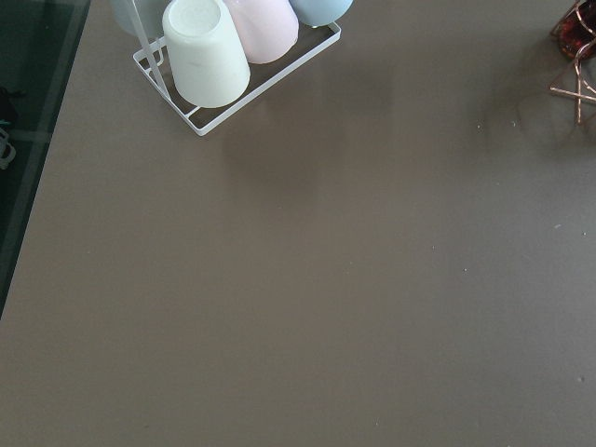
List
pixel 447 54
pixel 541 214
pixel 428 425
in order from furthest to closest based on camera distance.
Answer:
pixel 447 54, pixel 541 214, pixel 428 425

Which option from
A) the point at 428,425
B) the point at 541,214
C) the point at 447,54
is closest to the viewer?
the point at 428,425

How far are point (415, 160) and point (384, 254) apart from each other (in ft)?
0.34

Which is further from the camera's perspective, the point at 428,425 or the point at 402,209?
the point at 402,209

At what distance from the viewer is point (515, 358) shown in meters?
0.40

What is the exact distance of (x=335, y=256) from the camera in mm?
433

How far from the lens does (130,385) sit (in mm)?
423

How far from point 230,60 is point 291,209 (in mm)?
154

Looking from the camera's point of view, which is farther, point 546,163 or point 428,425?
point 546,163

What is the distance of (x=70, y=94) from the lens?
1.634 feet

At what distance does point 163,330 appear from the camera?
1.418 feet

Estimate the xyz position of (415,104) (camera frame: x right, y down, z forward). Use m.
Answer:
(0.125, -0.129, 0.460)

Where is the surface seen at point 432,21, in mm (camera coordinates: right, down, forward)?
(148, -226, 479)

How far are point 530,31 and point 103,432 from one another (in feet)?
1.98

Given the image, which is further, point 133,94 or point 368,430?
point 133,94

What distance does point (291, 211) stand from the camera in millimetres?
447

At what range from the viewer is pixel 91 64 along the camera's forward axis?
0.50 metres

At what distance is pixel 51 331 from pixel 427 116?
0.45 meters

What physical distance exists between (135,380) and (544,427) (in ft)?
1.25

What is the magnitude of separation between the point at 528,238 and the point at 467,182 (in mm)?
79

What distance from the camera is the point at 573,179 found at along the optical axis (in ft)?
1.41

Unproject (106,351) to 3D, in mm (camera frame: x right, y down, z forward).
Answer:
(-191, 125, 432)

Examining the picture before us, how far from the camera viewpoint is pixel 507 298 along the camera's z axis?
0.41m
